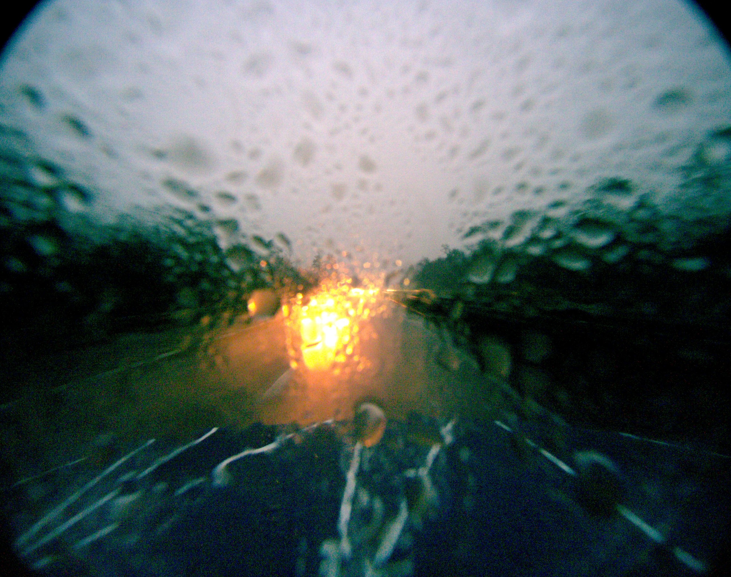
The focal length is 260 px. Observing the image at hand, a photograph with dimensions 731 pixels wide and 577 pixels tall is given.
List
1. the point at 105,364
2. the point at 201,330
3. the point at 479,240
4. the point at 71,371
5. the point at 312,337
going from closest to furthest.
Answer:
the point at 71,371, the point at 105,364, the point at 312,337, the point at 201,330, the point at 479,240

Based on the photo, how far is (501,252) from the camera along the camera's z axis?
77331 mm

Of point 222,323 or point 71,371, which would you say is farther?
point 222,323

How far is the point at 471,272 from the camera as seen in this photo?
156 ft

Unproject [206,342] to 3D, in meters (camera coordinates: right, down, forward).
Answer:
(-5.63, 1.78, 9.02)

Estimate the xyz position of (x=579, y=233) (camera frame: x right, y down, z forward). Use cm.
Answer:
(2979, -812, 3594)

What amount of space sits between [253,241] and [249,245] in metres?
2.12

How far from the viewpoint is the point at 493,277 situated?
2616 inches

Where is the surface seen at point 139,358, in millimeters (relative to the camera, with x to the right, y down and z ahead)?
(-6222, 1826, 7010)

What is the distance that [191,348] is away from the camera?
8033mm

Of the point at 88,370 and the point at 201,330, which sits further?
the point at 201,330

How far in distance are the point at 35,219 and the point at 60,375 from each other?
13.8 m

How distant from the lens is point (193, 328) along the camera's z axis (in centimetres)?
1269

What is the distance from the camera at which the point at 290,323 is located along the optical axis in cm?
1310

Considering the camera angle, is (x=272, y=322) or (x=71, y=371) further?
(x=272, y=322)

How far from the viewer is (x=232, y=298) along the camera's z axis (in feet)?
120

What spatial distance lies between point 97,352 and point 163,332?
12.3 ft

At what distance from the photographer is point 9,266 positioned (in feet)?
43.9

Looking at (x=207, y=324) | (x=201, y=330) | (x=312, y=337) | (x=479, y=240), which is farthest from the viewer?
(x=479, y=240)

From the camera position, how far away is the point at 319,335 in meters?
9.51

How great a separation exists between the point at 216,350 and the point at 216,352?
108 mm

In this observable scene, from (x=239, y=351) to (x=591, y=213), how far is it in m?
58.3

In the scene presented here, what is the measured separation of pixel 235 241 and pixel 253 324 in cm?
5571
